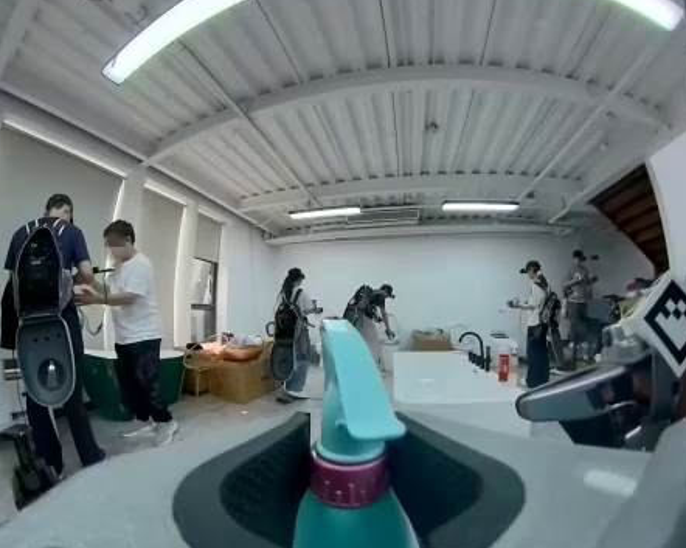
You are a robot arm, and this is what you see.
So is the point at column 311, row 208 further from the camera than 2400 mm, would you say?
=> yep
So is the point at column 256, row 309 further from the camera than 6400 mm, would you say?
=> nope
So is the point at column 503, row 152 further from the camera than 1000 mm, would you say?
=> yep
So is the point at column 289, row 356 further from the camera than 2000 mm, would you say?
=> yep
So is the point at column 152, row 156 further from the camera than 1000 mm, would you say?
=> yep
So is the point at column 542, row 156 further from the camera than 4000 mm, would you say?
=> nope
